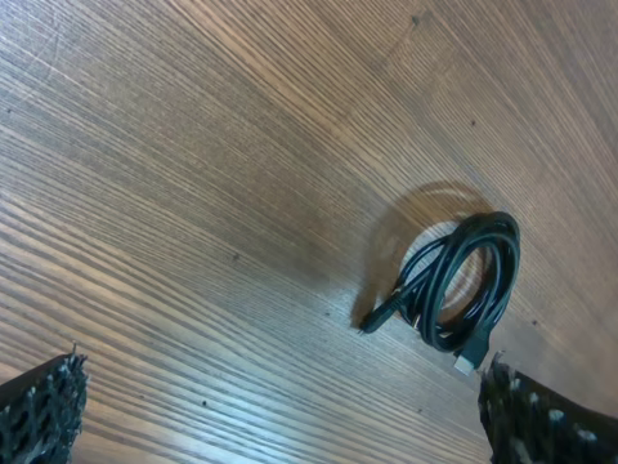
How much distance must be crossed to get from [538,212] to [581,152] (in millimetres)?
58

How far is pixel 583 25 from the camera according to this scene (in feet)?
0.994

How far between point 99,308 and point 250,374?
0.373 ft

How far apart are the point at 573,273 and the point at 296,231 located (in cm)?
29.0

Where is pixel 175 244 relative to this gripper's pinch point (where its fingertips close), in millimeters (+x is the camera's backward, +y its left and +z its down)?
(-145, 72, -27)

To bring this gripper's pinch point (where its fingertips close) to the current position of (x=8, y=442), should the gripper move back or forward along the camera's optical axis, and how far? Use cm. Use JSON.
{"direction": "back", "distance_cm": 2.7}

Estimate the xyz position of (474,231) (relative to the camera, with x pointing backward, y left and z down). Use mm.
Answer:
(-290, -112, 0)

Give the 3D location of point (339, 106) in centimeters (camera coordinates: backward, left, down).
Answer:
(-25.1, -1.8, -7.5)

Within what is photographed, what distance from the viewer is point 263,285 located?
0.272 meters

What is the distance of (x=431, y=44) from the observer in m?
0.261

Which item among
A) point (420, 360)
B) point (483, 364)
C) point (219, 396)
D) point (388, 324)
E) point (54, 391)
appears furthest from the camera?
point (483, 364)

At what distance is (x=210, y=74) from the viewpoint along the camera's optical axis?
216 millimetres

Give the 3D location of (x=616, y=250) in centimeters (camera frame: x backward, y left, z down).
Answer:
(-41.4, -29.6, 1.8)

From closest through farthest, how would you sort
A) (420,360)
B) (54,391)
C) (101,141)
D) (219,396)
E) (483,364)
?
1. (54,391)
2. (101,141)
3. (219,396)
4. (420,360)
5. (483,364)

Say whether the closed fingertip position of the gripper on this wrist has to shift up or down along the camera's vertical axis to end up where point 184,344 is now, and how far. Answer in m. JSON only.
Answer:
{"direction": "down", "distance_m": 0.039}

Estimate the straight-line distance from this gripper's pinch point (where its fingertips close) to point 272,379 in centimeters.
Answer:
22.2

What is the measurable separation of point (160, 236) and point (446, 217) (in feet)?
0.667

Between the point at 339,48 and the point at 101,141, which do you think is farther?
the point at 339,48

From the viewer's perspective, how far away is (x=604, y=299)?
435 mm

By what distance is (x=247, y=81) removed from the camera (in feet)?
0.740

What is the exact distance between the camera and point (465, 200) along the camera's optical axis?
316mm

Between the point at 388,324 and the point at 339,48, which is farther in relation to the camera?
the point at 388,324

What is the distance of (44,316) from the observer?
0.224 meters

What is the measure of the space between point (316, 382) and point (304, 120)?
0.196 metres

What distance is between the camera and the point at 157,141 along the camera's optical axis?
0.712 feet

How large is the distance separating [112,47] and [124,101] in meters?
0.025

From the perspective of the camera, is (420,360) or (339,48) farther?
(420,360)
